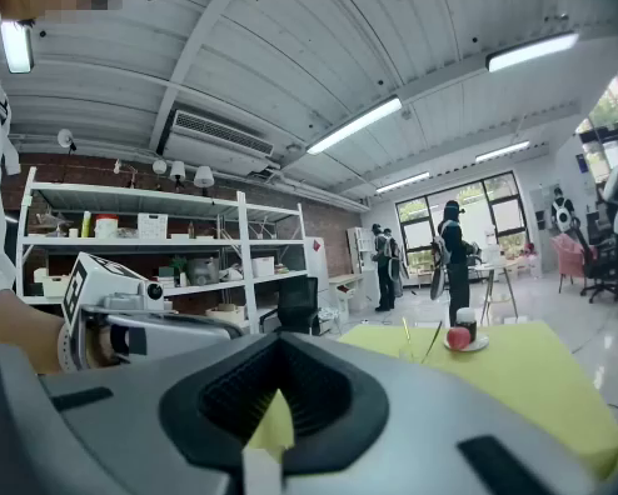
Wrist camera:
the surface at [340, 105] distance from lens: 69.5 inches
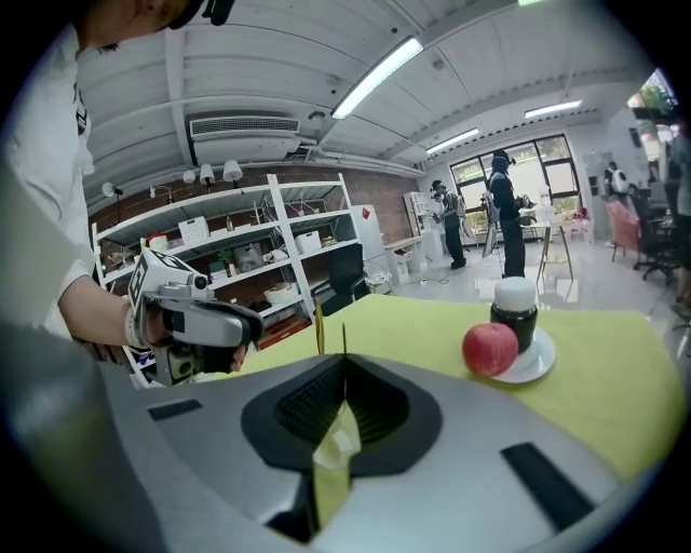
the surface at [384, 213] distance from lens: 131.9 inches
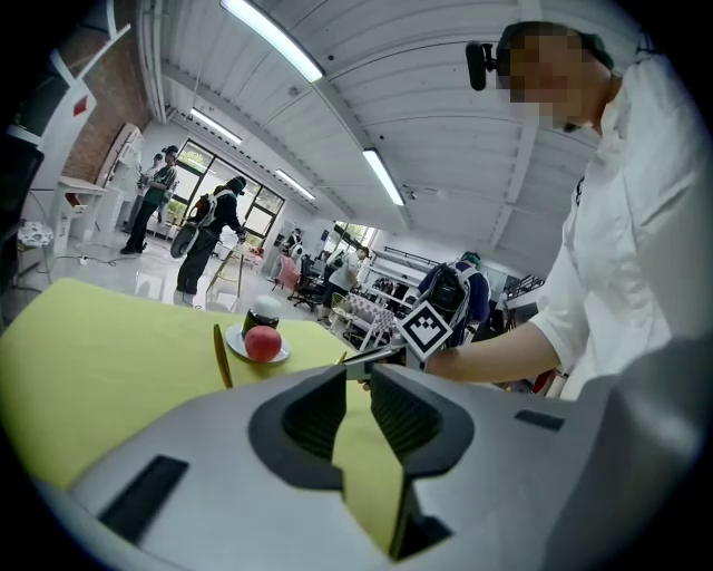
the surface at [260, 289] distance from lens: 122.5 inches
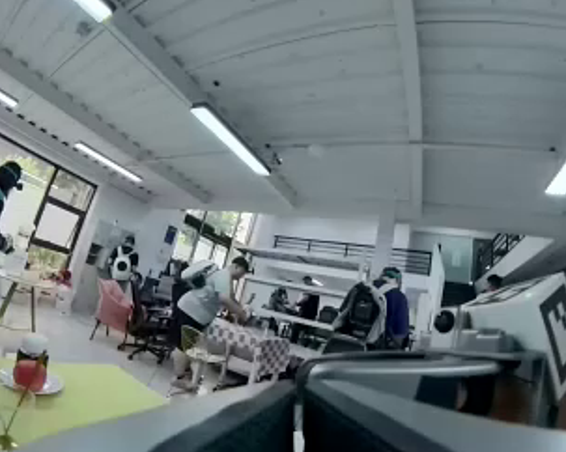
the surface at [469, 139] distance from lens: 84.7 inches
